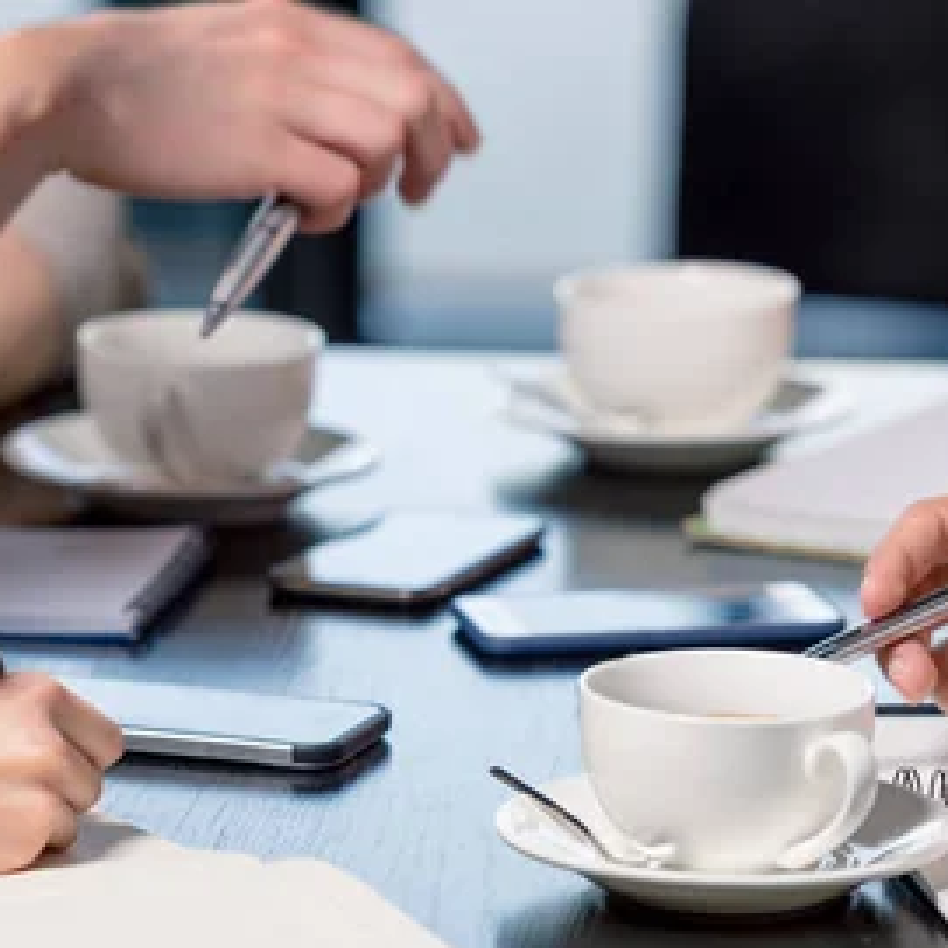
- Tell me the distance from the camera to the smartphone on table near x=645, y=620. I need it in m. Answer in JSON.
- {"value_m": 1.71}
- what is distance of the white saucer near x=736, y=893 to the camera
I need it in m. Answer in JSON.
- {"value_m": 1.36}
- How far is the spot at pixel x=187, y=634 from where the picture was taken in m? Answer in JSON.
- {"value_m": 1.73}
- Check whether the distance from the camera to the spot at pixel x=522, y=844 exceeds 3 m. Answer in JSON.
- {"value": false}
